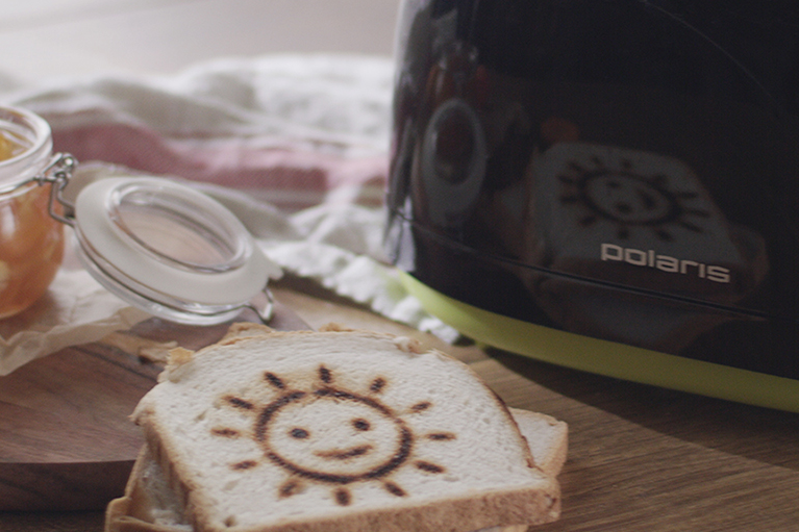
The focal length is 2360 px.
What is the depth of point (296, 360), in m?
0.734
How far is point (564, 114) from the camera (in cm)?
72.1
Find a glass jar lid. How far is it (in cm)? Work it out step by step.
Location: (170, 249)
Edges: (76, 205), (263, 292)
Apparent span = √((263 − 76)² + (292 − 205)²) = 206 px
Actual span ≈ 6.9 cm
Depth = focal length × actual span ÷ apparent span = 2360 × 6.9 ÷ 206 = 79.0 cm
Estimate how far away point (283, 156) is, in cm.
91.8
